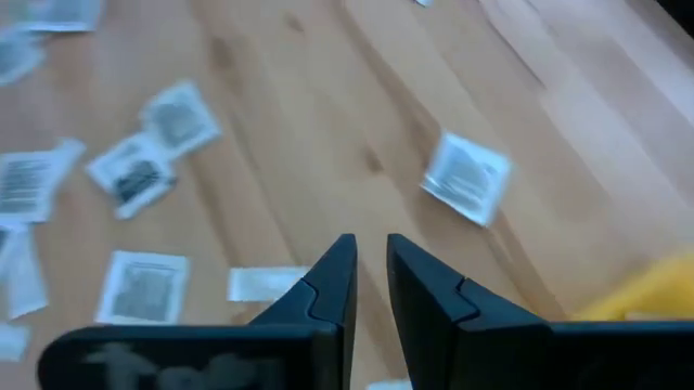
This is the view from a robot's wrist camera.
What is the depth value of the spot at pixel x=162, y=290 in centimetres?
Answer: 24.5 cm
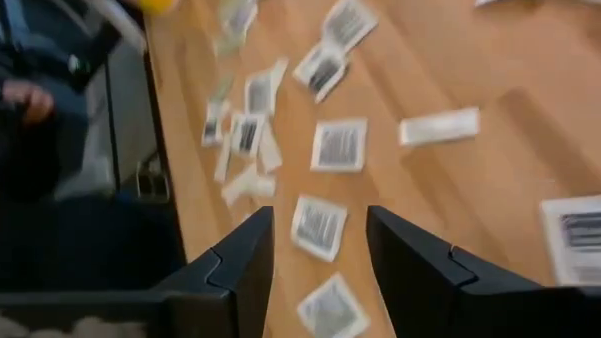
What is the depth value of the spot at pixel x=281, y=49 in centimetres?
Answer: 39.0 cm
